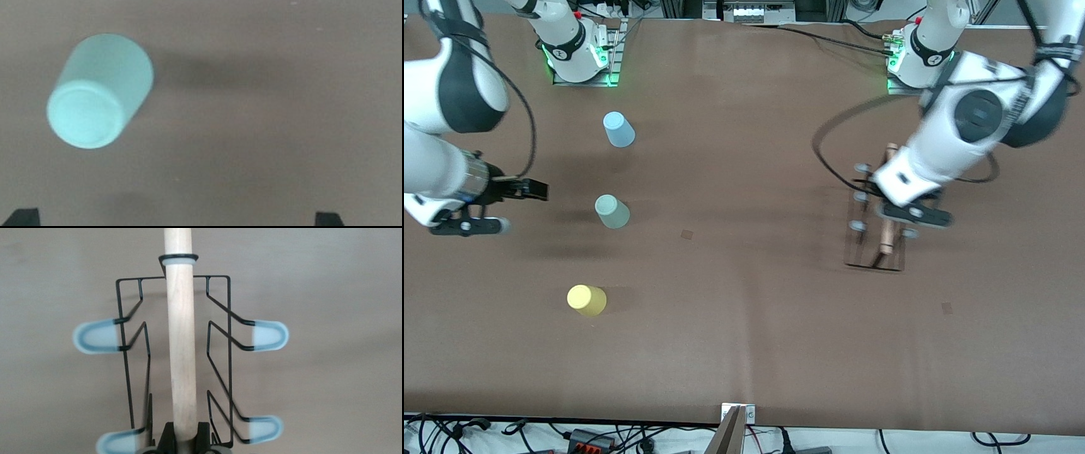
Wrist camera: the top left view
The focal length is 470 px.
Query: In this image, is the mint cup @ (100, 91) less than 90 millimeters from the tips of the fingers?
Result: No.
